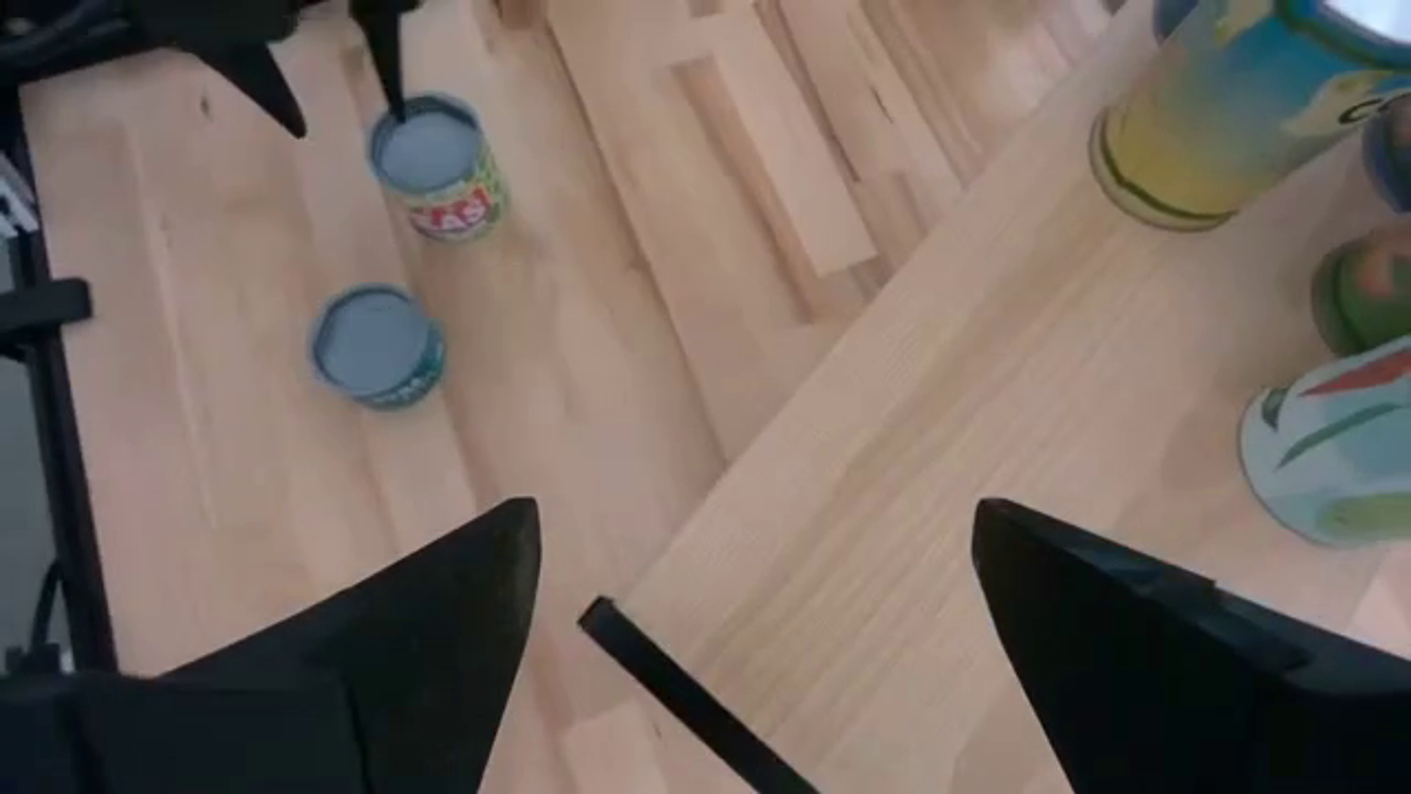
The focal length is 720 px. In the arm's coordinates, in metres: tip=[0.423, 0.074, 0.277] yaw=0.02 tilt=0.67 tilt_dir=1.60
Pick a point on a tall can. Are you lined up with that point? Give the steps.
Tall can: at (1271, 76)
Where the gripper would land, going straight down: (734, 580)
Offset right in the image ≈ 0.161 m
Offset up in the image ≈ 0.144 m
Image right, in the arm's axes = (cos(yaw), sin(yaw)) = (cos(0.02), sin(0.02)) = (1.000, 0.020)
Image up, in the arm's axes = (-sin(yaw), cos(yaw)) = (-0.020, 1.000)
Move = offset right × image right + offset up × image up = 0.161 × (1.000, 0.020) + 0.144 × (-0.020, 1.000) = (0.158, 0.147) m
New position = tip + move = (0.423, 0.074) + (0.158, 0.147) = (0.581, 0.221) m
Distance to move = √(0.158² + 0.147²) = 0.216 m
Lined up (within 0.02 m)? 0.216 ≥ 0.02, so no
